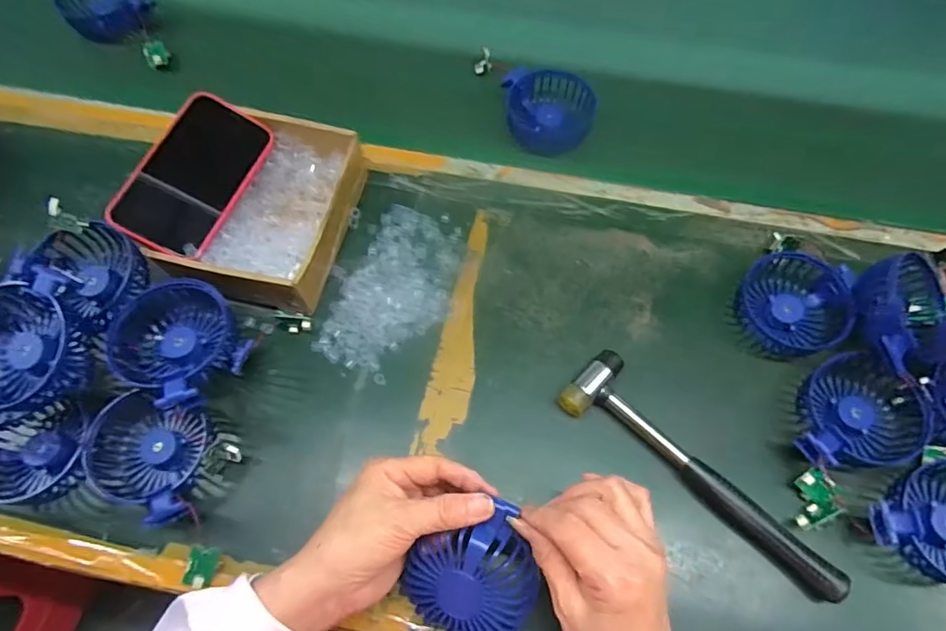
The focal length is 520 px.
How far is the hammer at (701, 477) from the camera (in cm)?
40.9
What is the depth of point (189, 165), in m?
0.456
